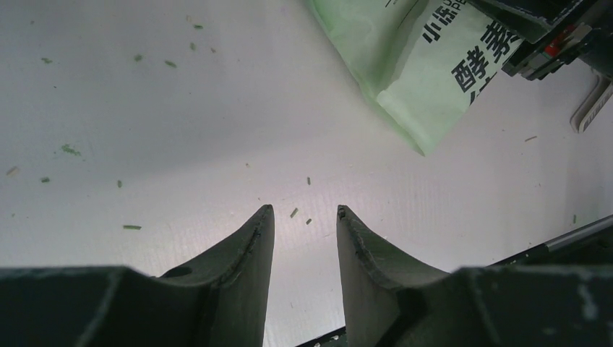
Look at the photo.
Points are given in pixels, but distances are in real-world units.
[INFO] the spot at (396, 158) → the spot at (439, 239) length: 0.096 m.
[INFO] more remote of the spot at (356, 140) and the spot at (492, 213): The spot at (492, 213).
[INFO] camera-to-spot at (439, 239) distance: 0.292 m.
[INFO] direct distance the spot at (193, 142)–the spot at (178, 158): 0.014 m.
[INFO] camera range to the spot at (193, 142): 0.204 m.
[INFO] the spot at (552, 196) observed depth: 0.334 m.
[INFO] more distant of the spot at (396, 158) / the spot at (178, 158): The spot at (396, 158).
[INFO] distance the spot at (552, 196) to the spot at (356, 140): 0.250 m.
